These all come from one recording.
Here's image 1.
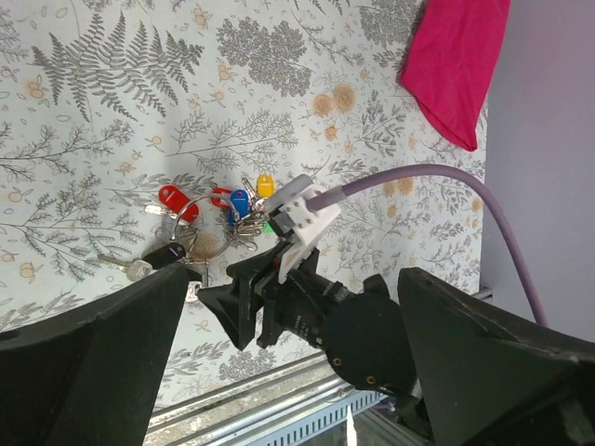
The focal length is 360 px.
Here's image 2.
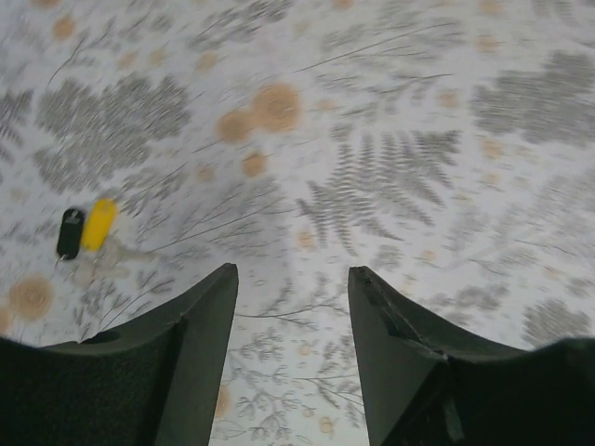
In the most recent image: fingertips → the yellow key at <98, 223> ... 9.7 inches
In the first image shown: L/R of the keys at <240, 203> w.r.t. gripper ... left
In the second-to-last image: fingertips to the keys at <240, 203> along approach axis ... 8.4 inches
